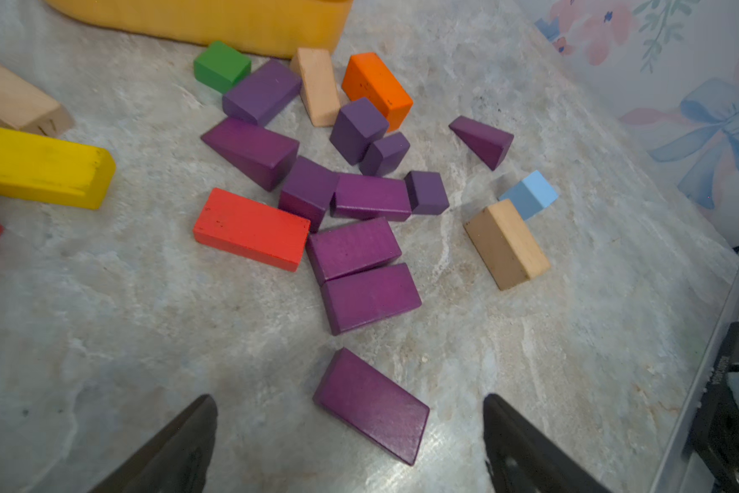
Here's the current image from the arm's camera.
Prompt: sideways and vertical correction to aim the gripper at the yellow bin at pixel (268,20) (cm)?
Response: 6.2 cm to the left, 13.1 cm up

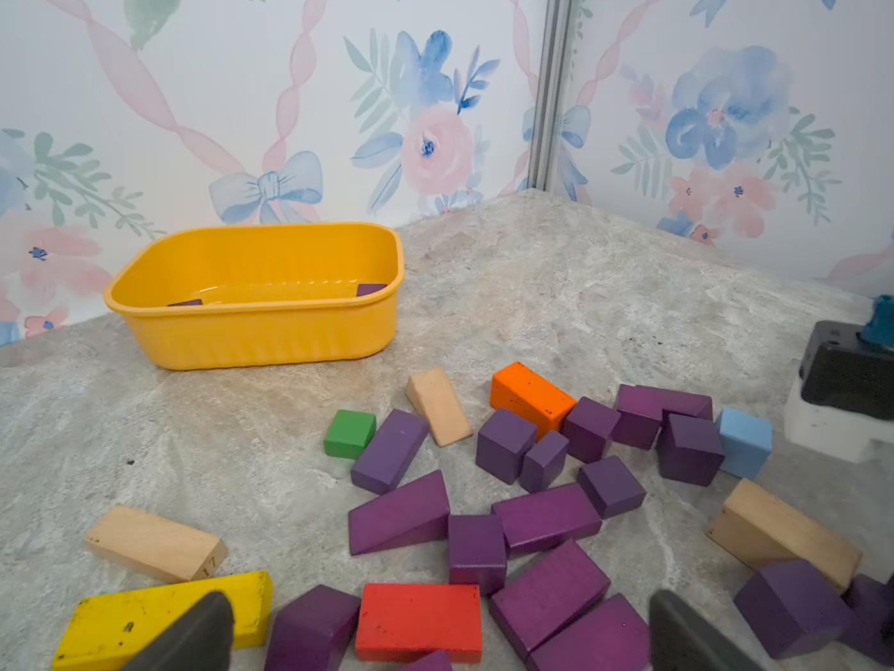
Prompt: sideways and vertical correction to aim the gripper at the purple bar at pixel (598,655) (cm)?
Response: 7.2 cm to the right, 11.5 cm down

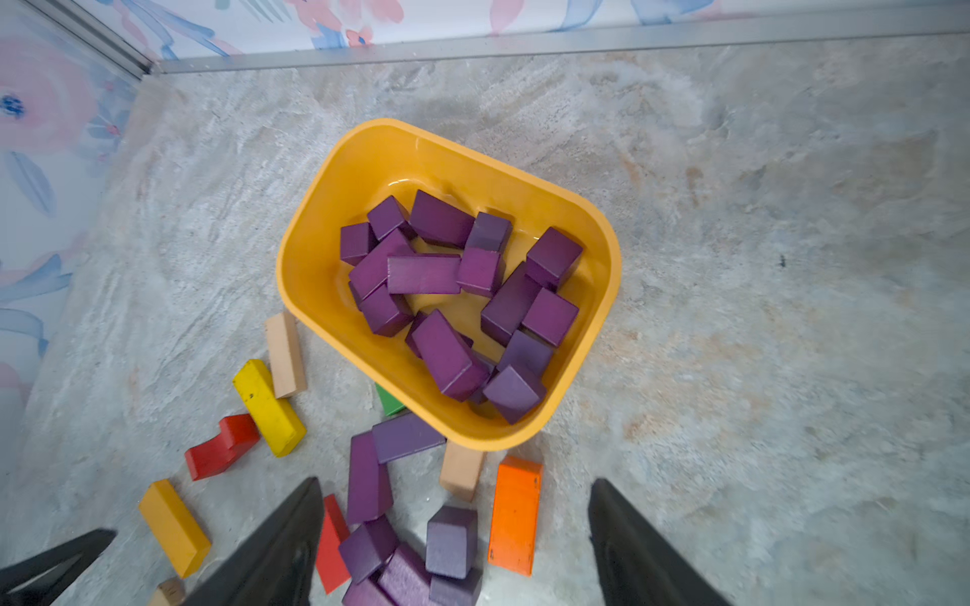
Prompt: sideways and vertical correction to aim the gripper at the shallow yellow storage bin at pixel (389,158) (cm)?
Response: 6.6 cm to the left, 6.0 cm up

